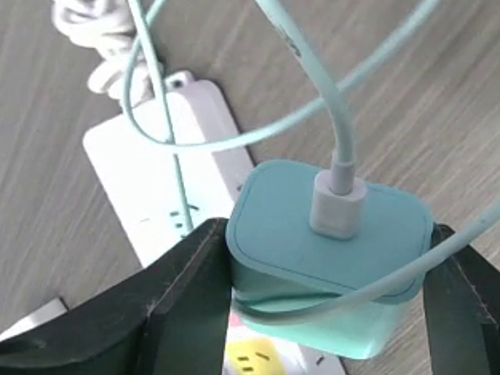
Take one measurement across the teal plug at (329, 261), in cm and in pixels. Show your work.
Real size ≈ 4.1 cm
Endpoints: (227, 233), (421, 287)
Size in pixels = √((421 − 227)² + (287 − 233)²) = 201 px
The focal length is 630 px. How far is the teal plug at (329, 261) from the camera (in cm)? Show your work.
Distance from the camera = focal length × real size ÷ size in pixels = 630 × 4.1 ÷ 201 = 12.9 cm
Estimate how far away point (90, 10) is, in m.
0.321
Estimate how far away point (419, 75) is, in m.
0.258
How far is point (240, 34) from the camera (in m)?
0.292
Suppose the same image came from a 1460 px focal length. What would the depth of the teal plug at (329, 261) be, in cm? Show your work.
Distance from the camera = focal length × real size ÷ size in pixels = 1460 × 4.1 ÷ 201 = 29.8 cm
